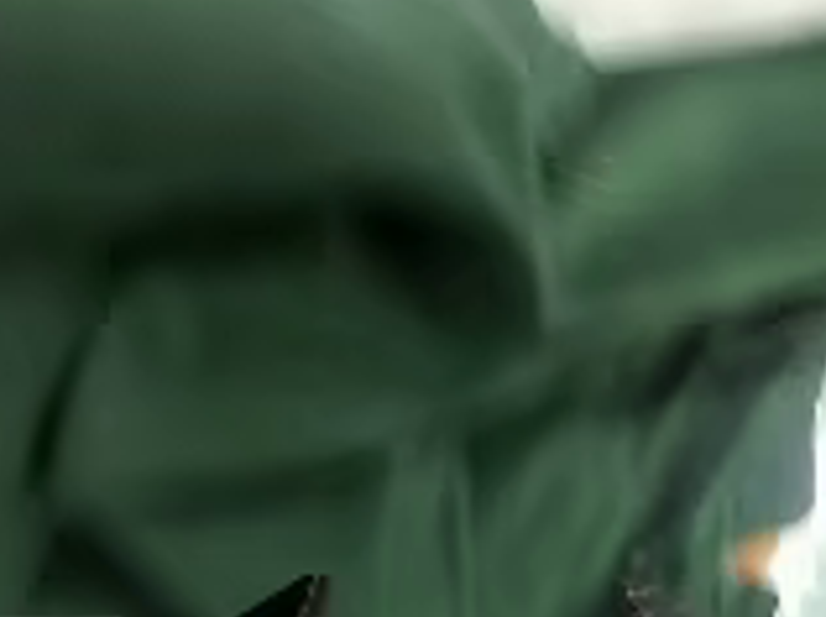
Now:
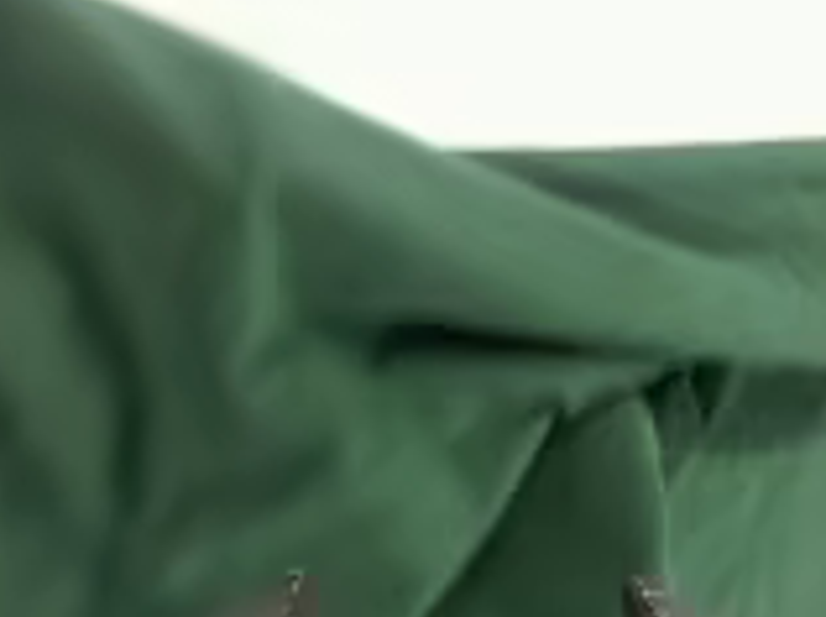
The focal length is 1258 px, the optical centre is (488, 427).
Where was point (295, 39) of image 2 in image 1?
out of view
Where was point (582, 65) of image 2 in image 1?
out of view
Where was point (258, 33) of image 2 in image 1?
out of view
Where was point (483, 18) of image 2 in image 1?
out of view
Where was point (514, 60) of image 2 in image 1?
out of view
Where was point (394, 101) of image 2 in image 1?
out of view
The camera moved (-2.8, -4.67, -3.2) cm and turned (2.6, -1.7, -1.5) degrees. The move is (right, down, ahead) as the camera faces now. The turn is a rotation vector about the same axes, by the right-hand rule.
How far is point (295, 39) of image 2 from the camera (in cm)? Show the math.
In image 1: out of view, so can't triangulate
Estimated depth ~ 29.5 cm
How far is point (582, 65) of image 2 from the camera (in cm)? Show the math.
In image 1: out of view, so can't triangulate
Estimated depth ~ 36.1 cm
